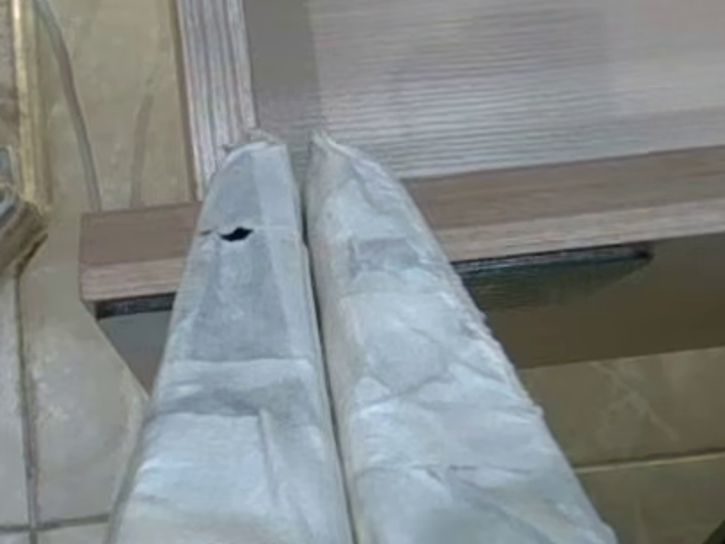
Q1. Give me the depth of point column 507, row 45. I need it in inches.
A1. 16.5

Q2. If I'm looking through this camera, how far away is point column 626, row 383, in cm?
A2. 65.6

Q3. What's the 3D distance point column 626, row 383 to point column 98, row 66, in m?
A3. 0.346

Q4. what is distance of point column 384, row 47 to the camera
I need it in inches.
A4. 16.3

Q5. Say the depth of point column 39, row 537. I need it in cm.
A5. 59.3

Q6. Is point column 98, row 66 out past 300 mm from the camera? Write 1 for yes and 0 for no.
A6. 1

